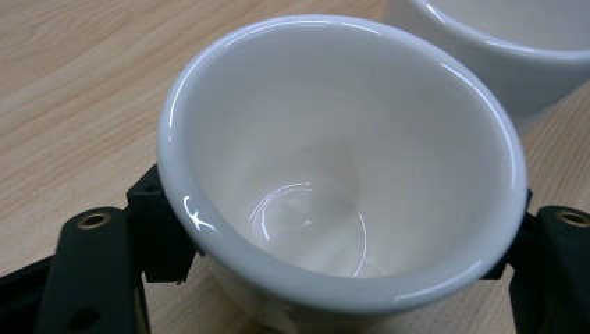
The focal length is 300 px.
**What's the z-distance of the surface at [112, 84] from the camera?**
Approx. 14.9 cm

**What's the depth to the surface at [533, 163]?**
Approx. 14.2 cm

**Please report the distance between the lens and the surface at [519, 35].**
Approx. 10.3 cm

